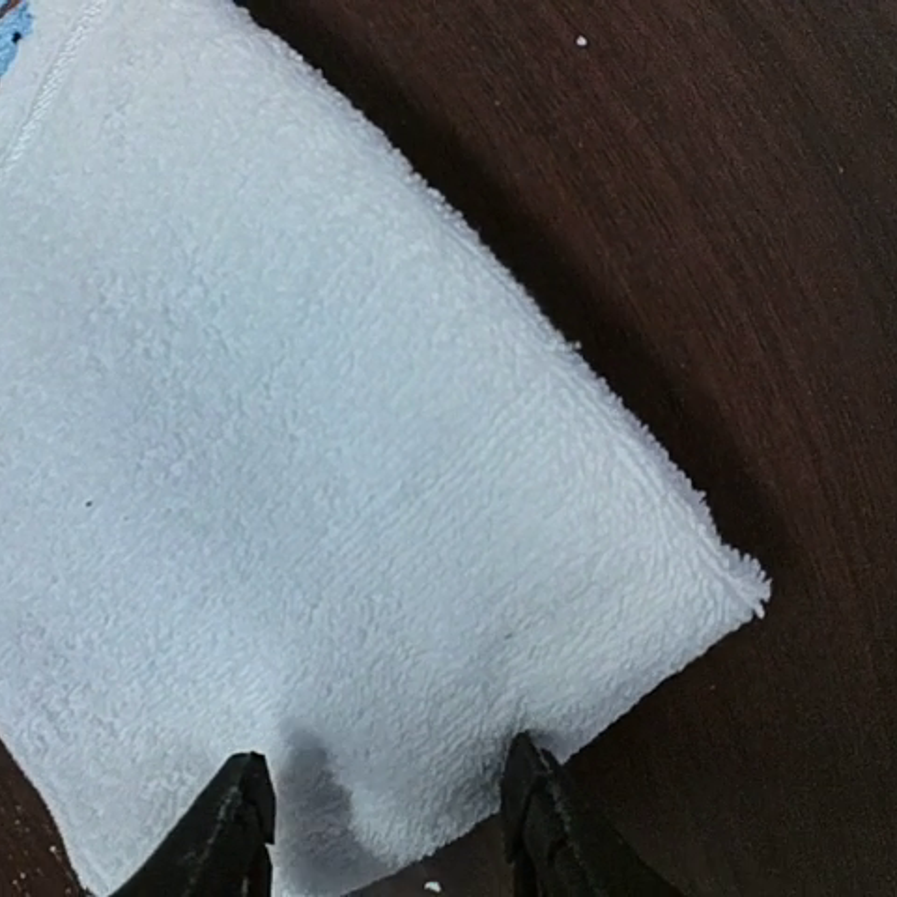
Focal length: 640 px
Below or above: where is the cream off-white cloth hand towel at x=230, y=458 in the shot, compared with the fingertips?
above
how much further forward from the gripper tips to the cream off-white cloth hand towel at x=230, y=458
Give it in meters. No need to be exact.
0.03 metres
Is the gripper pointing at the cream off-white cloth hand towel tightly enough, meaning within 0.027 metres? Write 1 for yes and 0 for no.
0
